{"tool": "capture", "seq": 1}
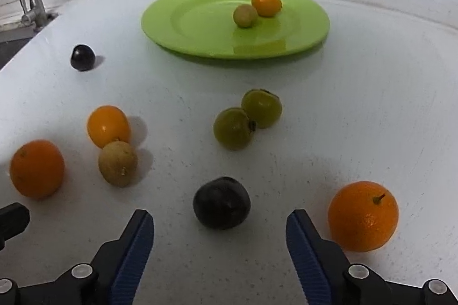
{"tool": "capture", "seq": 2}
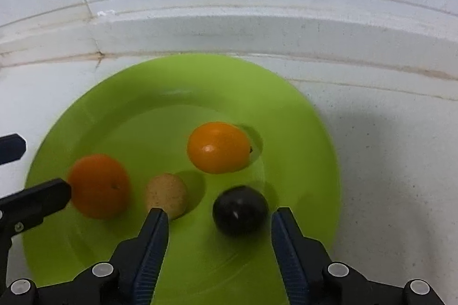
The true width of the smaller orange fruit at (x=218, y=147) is 1.6 inches.
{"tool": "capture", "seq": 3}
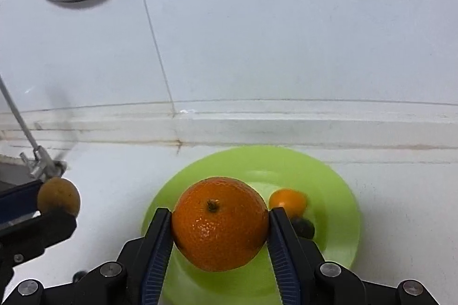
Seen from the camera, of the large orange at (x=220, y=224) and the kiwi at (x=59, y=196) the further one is the kiwi.
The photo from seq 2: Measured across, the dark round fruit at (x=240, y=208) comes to 1.2 inches.
